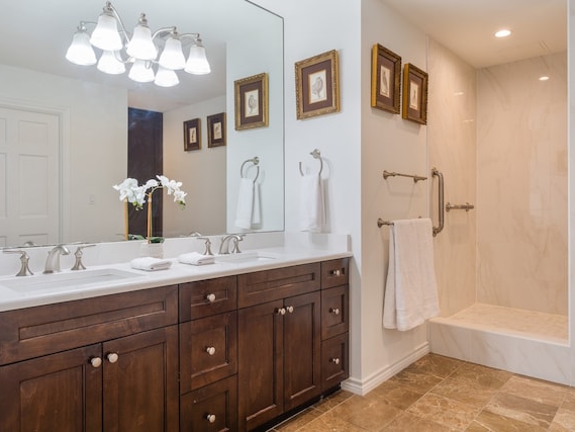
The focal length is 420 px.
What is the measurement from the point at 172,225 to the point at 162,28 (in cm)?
102

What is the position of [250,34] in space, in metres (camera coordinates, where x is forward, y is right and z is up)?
(2.61, -0.23, 1.13)

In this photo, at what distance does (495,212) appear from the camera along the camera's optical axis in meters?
3.81

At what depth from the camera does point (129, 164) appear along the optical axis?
2.09 m

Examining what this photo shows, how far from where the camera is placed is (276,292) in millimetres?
2015

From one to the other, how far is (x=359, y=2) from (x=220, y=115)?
3.33ft

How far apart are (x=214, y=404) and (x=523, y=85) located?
11.6 feet

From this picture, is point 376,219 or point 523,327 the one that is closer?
point 376,219

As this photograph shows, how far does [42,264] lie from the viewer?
5.75 feet

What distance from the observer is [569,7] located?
8.02 feet

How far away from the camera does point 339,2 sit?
2.46 metres

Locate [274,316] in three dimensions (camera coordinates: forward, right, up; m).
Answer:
(2.01, -0.06, -0.48)

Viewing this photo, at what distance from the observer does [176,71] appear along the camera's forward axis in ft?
7.47

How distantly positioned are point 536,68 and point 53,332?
3961 mm

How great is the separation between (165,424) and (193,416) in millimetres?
133

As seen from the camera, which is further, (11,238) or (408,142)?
(408,142)

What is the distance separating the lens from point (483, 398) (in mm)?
2376

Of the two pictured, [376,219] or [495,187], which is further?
[495,187]

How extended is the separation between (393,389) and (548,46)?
9.26 ft

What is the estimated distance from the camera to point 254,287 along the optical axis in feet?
6.26

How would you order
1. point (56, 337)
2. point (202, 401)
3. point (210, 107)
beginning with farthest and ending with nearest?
point (210, 107), point (202, 401), point (56, 337)

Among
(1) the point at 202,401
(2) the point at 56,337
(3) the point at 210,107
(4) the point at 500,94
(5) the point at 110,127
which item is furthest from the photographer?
(4) the point at 500,94

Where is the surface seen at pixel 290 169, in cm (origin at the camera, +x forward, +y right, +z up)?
(274, 2, 30)
